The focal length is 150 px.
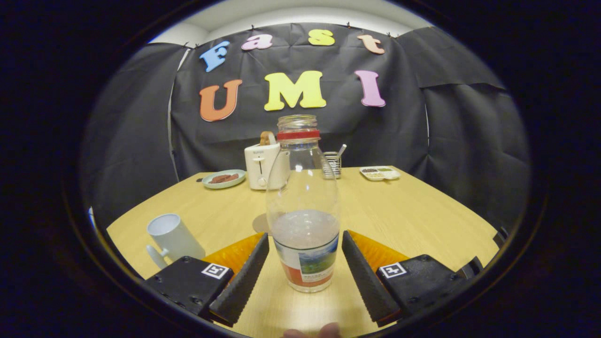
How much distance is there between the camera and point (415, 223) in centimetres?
27.0

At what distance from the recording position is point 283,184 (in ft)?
0.381

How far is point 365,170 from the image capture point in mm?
635

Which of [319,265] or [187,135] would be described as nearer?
[319,265]

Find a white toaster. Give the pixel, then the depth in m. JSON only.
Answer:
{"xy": [263, 165], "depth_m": 0.499}

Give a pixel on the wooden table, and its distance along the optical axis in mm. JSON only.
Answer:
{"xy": [404, 211], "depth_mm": 324}

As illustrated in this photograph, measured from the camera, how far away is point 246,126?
2.691ft

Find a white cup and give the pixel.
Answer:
(173, 237)

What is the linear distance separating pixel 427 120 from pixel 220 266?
121.8 cm

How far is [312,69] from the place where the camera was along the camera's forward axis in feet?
2.343

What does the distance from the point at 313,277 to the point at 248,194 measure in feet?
1.383

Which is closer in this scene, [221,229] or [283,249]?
[283,249]

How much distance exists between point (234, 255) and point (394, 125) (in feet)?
3.259

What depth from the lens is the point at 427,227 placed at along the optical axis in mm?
245

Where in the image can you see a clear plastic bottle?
[304,206]

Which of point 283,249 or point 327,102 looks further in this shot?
point 327,102

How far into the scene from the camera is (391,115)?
2.483 feet

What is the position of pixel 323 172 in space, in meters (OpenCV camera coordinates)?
(0.014, -0.002, 0.118)

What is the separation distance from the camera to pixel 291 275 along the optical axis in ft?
0.447

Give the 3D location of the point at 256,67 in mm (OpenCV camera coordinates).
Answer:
(-313, -795, 722)

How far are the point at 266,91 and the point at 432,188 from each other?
98.6cm

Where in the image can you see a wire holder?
(333, 164)

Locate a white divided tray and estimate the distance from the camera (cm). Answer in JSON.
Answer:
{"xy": [380, 173], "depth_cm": 57.5}
